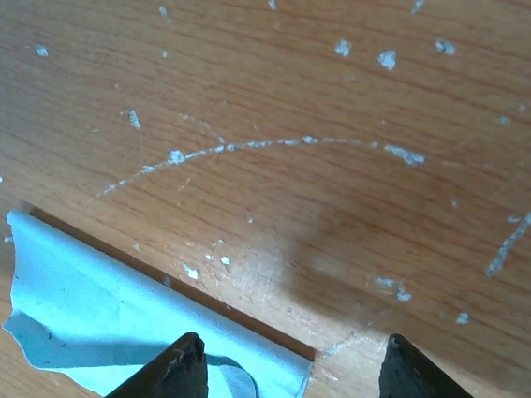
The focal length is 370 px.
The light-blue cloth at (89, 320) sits 4 inches from the gripper's fingertips.
